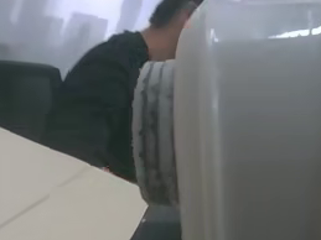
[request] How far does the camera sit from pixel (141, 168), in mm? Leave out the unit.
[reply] 67
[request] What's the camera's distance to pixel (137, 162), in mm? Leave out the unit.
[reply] 67
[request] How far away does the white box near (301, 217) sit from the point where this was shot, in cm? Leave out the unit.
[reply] 5
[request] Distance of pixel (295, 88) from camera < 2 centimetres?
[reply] No
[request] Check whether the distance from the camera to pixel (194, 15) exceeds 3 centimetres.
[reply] Yes
